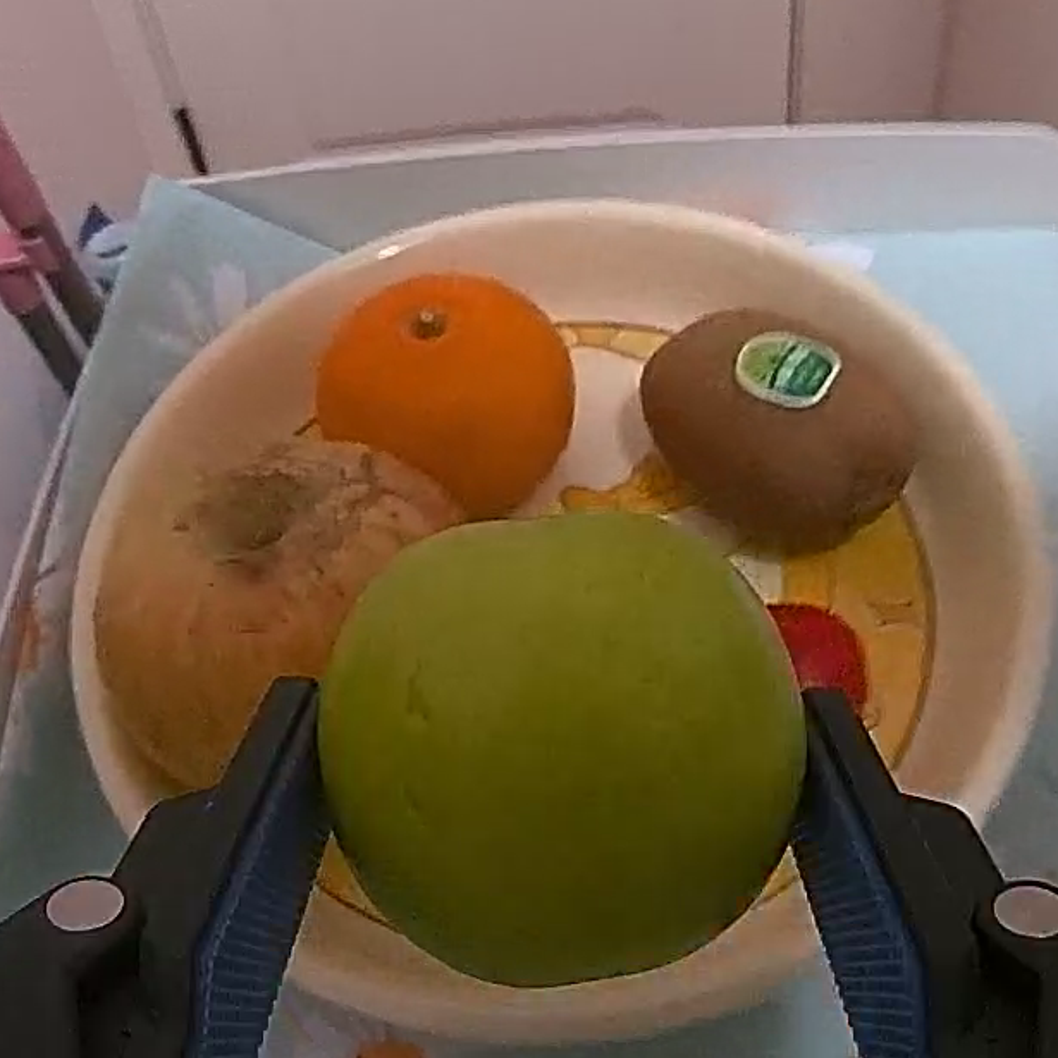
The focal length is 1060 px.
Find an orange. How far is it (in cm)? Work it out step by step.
Position in the image: (442, 372)
Edge pixels: (342, 319), (565, 443)
Size in the image = sqrt((565 - 342)^2 + (443 - 319)^2) = 255 px
Real size ≈ 5.5 cm
Depth = focal length * real size / size in the image = 1060 * 5.5 / 255 = 22.9 cm
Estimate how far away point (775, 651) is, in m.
0.10
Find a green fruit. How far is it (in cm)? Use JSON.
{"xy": [556, 706], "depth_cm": 8.9}
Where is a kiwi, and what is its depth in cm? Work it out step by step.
Position in the image: (776, 427)
Edge pixels: (681, 330), (870, 519)
Size in the image = sqrt((870 - 681)^2 + (519 - 330)^2) = 267 px
Real size ≈ 5.8 cm
Depth = focal length * real size / size in the image = 1060 * 5.8 / 267 = 23.0 cm
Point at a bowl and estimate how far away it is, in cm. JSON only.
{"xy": [938, 582], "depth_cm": 21.8}
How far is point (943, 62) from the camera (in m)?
1.19
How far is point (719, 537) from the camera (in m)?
0.23
